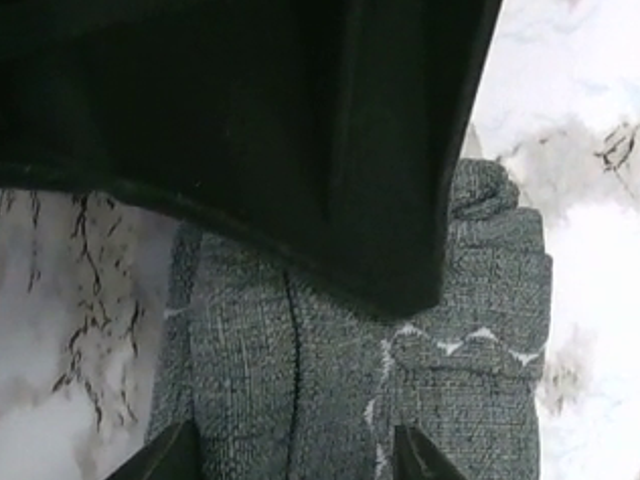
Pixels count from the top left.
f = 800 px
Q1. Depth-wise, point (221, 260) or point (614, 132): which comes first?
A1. Point (221, 260).

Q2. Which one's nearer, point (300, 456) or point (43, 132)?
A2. Point (43, 132).

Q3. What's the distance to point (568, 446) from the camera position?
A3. 0.188 m.

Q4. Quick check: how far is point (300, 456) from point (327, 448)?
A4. 0.006 m.

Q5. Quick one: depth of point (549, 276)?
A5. 0.170 m.

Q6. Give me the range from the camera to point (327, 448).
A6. 0.149 m.

